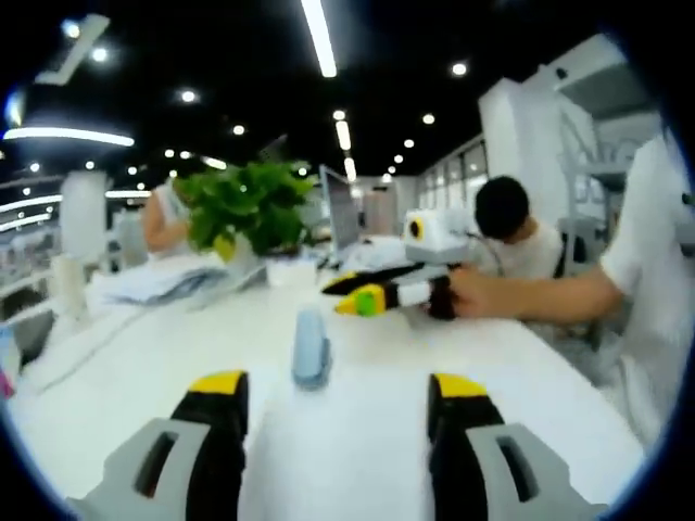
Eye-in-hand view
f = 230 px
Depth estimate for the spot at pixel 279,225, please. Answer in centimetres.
43.1
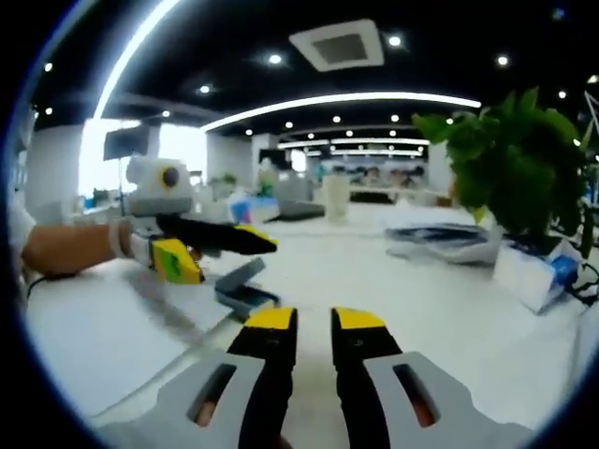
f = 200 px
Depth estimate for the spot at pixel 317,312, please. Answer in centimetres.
16.7
